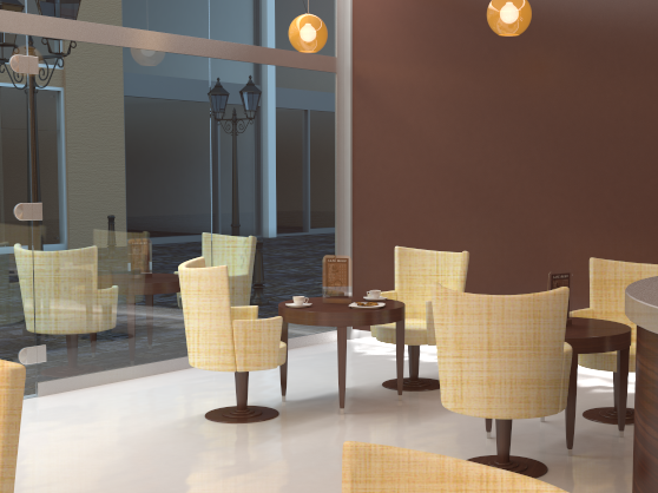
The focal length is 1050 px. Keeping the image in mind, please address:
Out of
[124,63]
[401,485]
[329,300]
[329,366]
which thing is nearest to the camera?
[401,485]

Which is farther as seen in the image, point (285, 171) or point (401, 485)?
point (285, 171)

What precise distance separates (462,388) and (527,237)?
352cm

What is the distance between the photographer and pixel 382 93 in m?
9.57

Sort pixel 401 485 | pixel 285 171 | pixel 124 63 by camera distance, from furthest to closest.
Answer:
pixel 285 171, pixel 124 63, pixel 401 485

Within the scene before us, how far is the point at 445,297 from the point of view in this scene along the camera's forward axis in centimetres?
528

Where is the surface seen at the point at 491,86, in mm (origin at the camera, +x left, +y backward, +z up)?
(-1367, -8761, 1348)

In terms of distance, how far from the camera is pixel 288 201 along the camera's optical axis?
9.35 metres

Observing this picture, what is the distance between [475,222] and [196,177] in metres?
2.38

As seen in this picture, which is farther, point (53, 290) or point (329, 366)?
point (329, 366)

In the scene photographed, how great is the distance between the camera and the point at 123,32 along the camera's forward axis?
26.1 feet

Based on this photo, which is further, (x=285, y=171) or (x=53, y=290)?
(x=285, y=171)

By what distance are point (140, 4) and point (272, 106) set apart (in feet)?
5.09

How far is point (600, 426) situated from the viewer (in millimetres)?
6439

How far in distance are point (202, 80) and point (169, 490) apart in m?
4.13

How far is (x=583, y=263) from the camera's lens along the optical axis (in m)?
8.20

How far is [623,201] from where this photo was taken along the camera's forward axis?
25.9 feet

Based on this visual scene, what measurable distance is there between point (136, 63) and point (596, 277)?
377cm

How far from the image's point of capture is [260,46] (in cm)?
900

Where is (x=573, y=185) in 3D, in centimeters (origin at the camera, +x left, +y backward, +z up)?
(-195, -823, 49)

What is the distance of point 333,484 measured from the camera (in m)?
5.33

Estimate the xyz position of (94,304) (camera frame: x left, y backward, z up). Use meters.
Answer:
(1.71, -7.88, -0.43)

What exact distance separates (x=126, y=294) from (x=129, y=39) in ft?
6.24
